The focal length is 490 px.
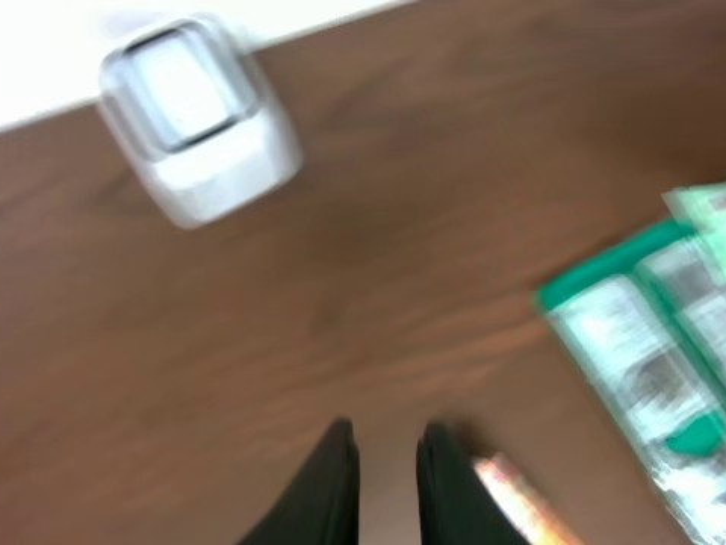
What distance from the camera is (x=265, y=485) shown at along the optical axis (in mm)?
336

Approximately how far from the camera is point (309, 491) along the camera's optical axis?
6.7 centimetres

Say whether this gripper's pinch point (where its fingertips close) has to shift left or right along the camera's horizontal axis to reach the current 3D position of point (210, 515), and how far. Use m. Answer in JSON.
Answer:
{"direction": "left", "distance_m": 0.106}

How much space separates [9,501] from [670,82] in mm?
619

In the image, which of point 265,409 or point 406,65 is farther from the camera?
point 406,65

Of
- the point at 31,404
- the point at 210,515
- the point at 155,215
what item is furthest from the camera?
the point at 155,215

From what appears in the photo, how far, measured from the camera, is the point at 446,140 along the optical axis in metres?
0.419

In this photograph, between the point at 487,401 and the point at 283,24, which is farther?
the point at 283,24

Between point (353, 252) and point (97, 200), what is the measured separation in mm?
216

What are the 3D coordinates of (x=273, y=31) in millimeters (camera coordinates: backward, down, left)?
(-457, -223, 82)

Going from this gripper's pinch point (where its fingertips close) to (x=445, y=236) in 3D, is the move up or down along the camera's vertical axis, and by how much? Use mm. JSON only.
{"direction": "up", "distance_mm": 62}

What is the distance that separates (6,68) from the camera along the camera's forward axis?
402mm

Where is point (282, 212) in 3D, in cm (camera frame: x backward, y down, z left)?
(-40.4, -4.9, 6.5)

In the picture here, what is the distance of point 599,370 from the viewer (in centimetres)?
34.9

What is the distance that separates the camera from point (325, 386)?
35.6cm

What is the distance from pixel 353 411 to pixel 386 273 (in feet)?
0.347

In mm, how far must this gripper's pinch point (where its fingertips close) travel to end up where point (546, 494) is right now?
284

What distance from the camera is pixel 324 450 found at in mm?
80

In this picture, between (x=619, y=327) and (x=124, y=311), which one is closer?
(x=619, y=327)

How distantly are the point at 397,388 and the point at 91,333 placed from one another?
0.231 meters

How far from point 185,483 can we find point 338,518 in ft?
1.024

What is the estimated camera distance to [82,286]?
15.35 inches

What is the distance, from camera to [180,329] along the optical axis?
37.5 centimetres

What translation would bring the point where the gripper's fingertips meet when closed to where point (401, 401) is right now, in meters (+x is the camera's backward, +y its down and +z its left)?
(-0.255, 0.058, -0.023)

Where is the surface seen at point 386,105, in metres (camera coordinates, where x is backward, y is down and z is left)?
(-0.434, -0.148, -0.021)

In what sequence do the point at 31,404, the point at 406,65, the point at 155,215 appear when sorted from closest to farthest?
1. the point at 31,404
2. the point at 155,215
3. the point at 406,65

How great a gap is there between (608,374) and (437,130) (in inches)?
9.44
